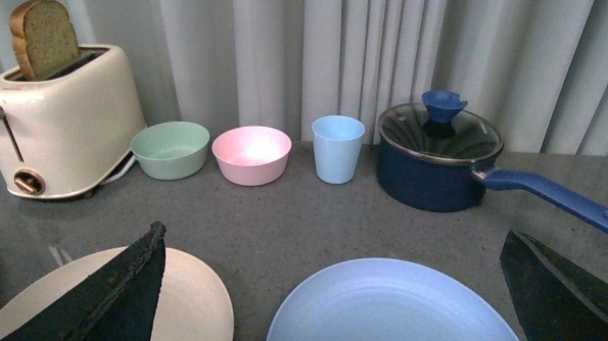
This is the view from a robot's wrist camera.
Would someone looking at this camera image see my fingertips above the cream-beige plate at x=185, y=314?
yes
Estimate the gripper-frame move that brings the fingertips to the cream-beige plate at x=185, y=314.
115 millimetres left / 260 millimetres down / 180 millimetres forward
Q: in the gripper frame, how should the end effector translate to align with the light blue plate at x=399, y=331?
88 millimetres right / 270 millimetres down
